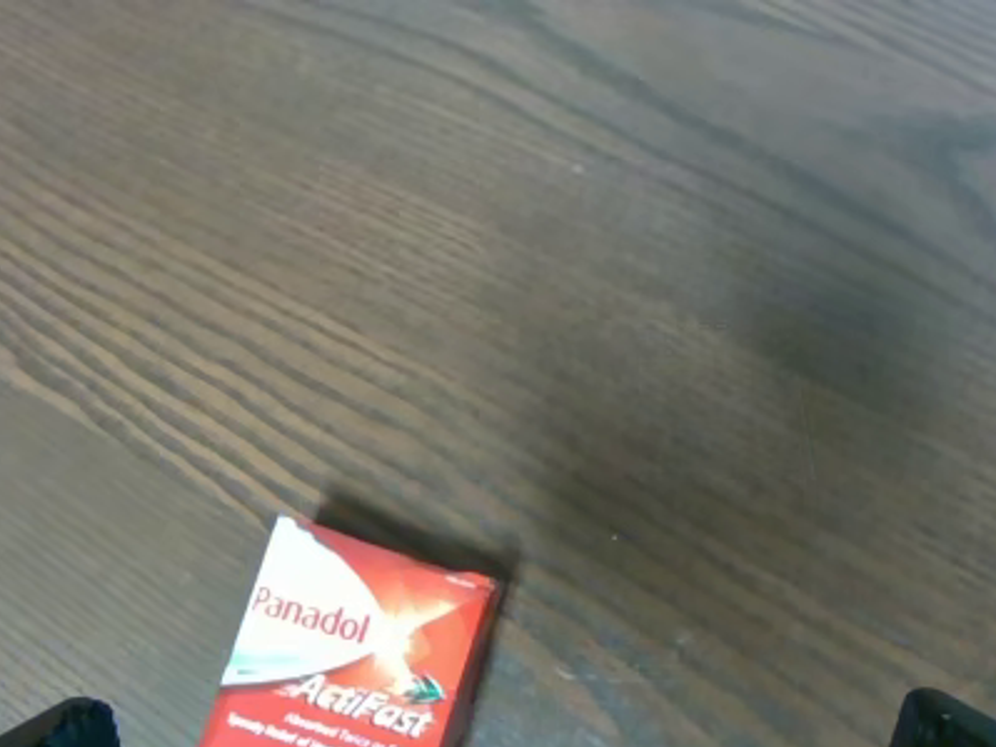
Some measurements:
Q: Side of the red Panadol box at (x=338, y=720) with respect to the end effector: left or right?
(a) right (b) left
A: b
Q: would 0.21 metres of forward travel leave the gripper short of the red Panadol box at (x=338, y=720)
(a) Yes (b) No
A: b
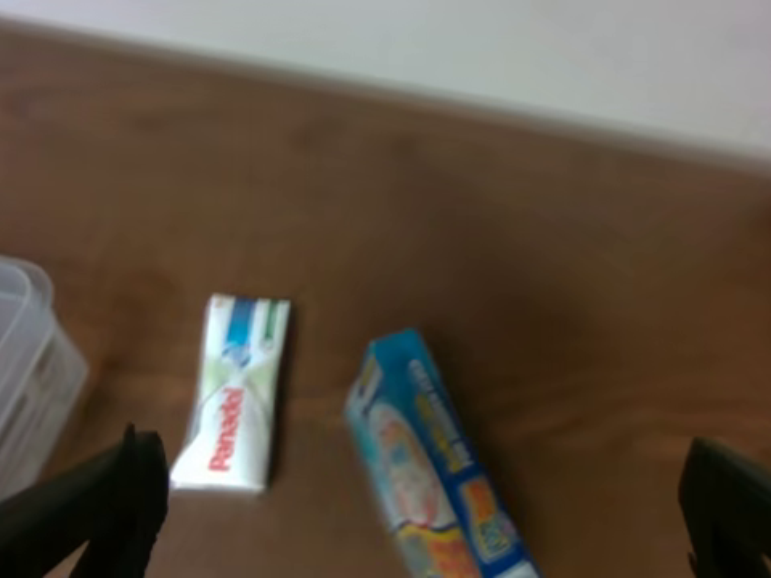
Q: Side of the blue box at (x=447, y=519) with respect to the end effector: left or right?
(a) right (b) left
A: a
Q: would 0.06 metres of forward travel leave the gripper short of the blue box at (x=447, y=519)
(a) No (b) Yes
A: b
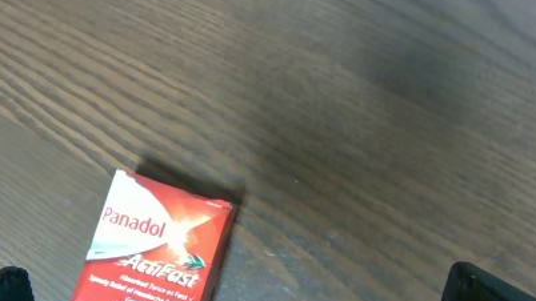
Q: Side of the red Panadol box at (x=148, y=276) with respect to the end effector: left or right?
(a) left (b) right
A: a
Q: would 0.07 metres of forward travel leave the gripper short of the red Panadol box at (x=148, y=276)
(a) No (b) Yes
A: b
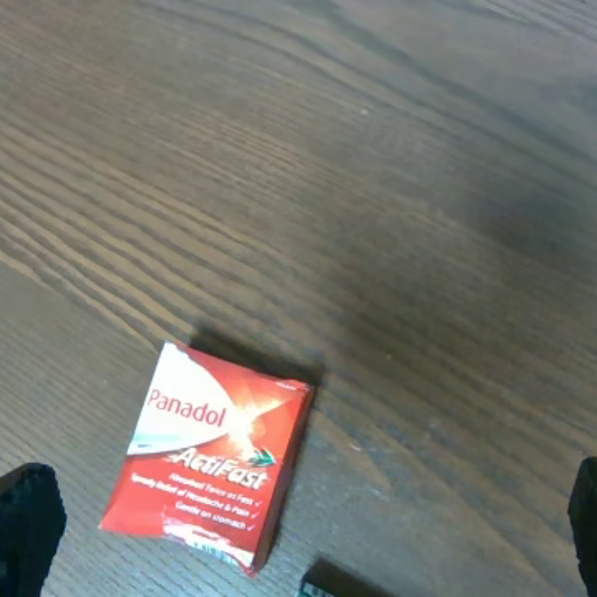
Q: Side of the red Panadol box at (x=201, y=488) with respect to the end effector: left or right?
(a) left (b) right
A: a
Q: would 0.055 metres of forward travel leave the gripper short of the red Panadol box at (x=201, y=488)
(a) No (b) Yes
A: b
